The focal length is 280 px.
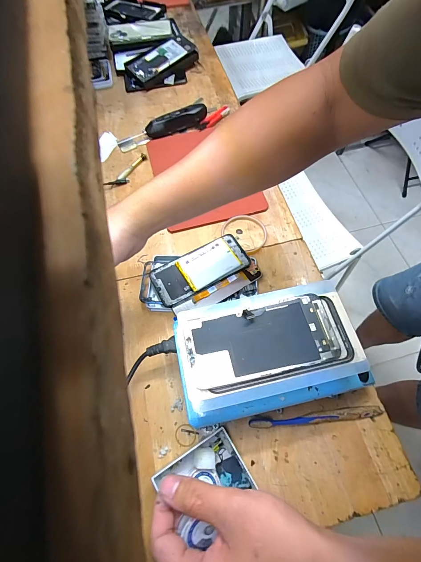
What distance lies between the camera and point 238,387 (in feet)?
0.92

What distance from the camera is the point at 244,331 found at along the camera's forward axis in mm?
301

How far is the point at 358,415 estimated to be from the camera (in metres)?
0.38

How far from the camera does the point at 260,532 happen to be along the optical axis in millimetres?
184

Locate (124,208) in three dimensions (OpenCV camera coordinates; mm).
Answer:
(-86, -73, 278)

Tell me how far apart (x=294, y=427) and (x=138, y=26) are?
37.67 inches

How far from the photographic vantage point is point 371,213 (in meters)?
1.37

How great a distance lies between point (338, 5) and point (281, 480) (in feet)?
5.98

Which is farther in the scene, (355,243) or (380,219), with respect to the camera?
(380,219)

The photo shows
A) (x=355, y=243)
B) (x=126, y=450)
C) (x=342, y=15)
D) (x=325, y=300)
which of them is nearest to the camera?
(x=325, y=300)

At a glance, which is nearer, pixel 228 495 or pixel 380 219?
pixel 228 495

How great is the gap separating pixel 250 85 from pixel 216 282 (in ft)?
3.48

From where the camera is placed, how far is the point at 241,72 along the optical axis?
1.13 m

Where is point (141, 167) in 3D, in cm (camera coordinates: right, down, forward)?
(-14.6, -23.9, 58.4)

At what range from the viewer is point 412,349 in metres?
1.02

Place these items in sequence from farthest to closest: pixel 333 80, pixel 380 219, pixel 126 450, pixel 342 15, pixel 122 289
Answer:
1. pixel 380 219
2. pixel 342 15
3. pixel 122 289
4. pixel 126 450
5. pixel 333 80

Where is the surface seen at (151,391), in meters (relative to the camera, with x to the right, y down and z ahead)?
(-0.086, 0.161, 0.405)

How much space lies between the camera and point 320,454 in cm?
36.9

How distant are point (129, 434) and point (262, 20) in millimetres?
1569

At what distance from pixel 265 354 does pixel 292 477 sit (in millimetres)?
198

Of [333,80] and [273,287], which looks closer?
[333,80]

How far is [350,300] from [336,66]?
1112 millimetres

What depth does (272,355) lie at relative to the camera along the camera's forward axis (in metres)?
0.29
